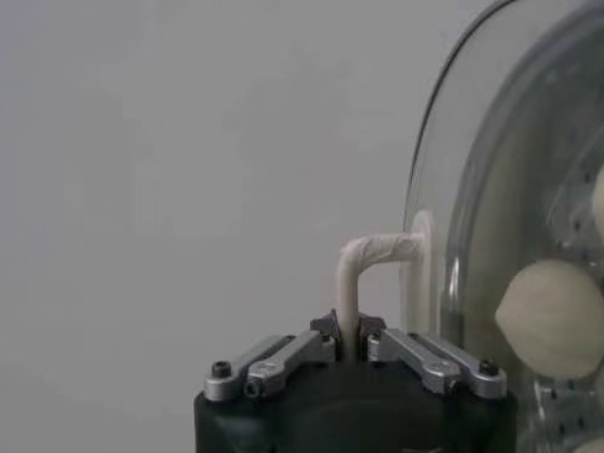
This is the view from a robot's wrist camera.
The camera sees pixel (127, 185) at a depth of 47 cm.
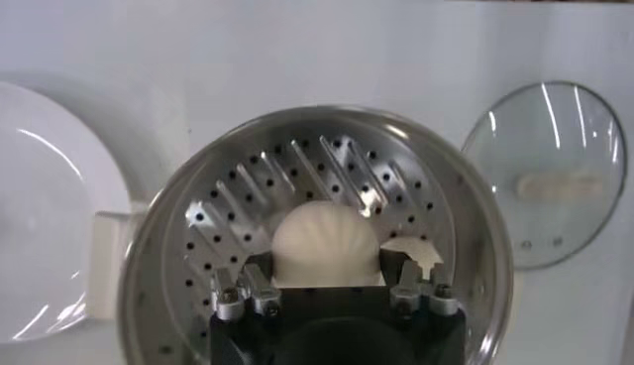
The camera sees pixel (139, 162) at a depth of 41 cm.
